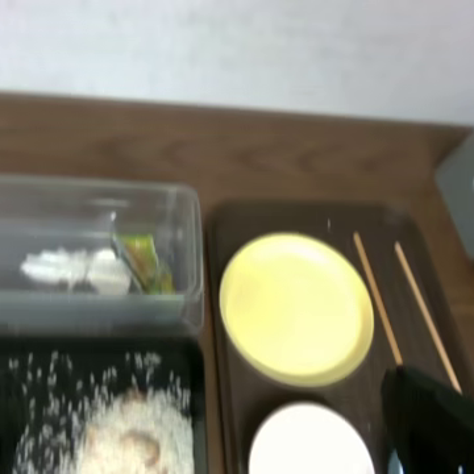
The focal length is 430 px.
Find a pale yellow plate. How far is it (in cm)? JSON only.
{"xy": [295, 304], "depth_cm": 51.8}
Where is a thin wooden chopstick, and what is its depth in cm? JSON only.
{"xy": [398, 248], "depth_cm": 58.0}
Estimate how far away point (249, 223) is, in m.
0.569
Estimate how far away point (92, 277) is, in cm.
48.1
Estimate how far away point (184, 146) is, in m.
0.626
